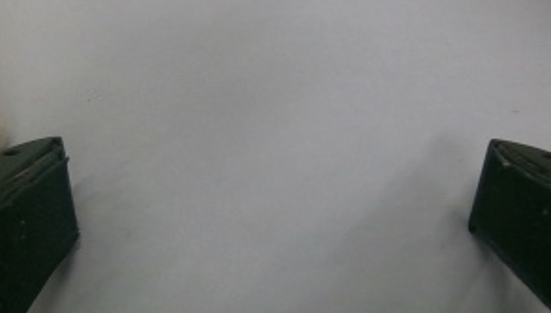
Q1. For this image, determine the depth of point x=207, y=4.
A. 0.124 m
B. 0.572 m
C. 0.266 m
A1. A

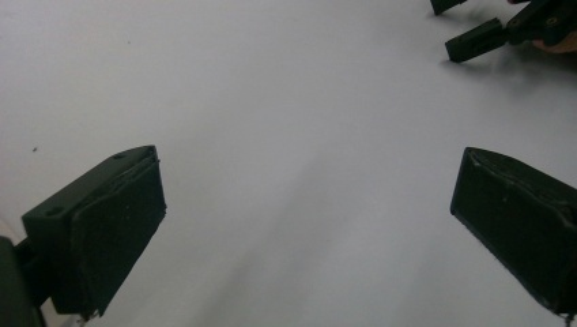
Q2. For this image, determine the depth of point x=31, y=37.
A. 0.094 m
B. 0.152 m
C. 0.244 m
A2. C

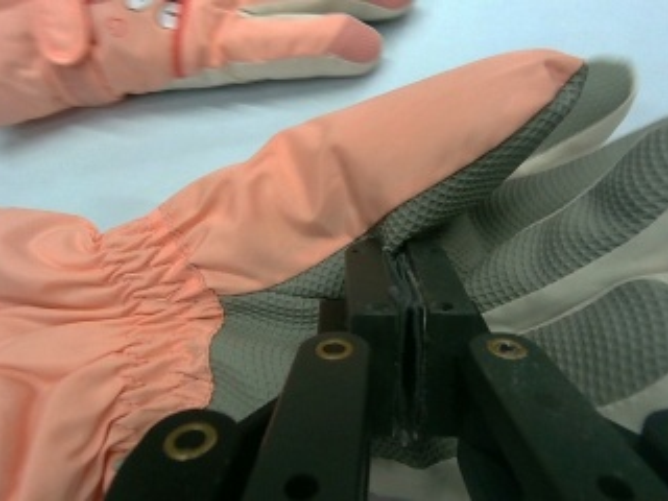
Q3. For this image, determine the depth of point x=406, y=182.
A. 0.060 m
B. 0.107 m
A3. B

